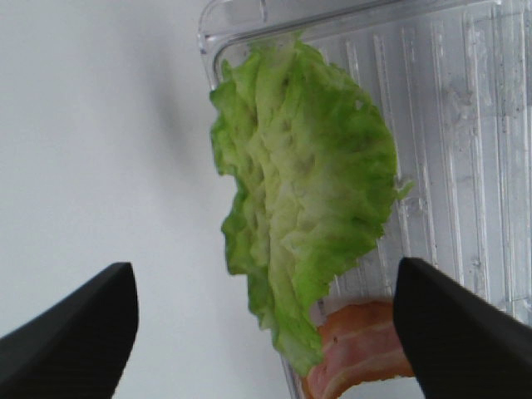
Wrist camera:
what depth is the lettuce at (304, 199) at
16.8 cm

Is the gripper more to the left than the lettuce at (304, 199) is? (Y/N)
Y

